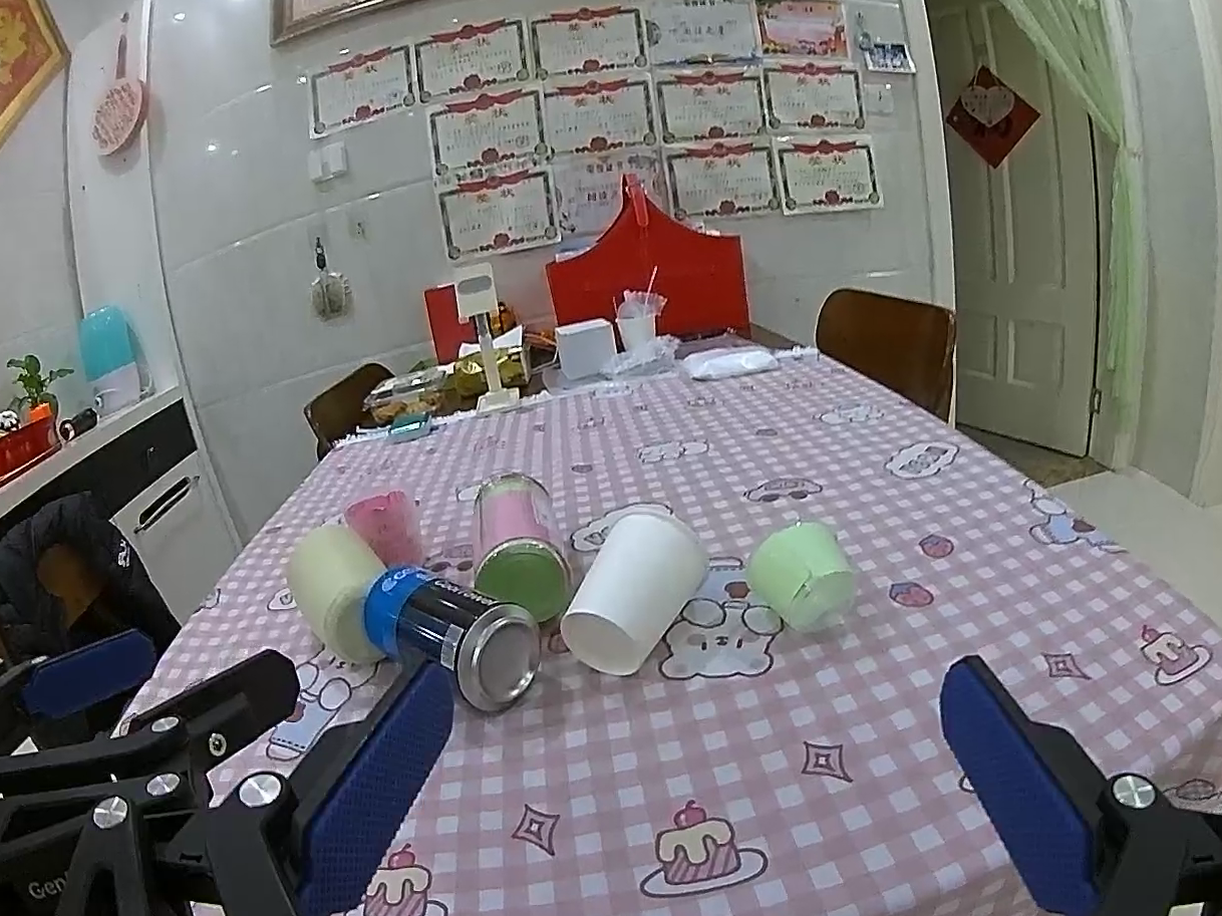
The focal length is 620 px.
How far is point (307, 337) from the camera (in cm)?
130.8
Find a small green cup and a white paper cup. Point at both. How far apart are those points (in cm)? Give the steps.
Small green cup: pixel (800, 571), depth: about 35.5 cm
White paper cup: pixel (649, 566), depth: about 37.0 cm
Gap across the image: about 8.8 cm
Depth gap = 37.0 - 35.5 = 1.5 cm
Total distance = sqrt(gap across the image^2 + depth gap^2) = sqrt(8.8^2 + 1.5^2) = 8.9 cm
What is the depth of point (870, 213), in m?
1.488
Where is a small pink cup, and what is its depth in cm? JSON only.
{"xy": [387, 521], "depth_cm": 47.3}
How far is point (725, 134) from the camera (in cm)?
134.3
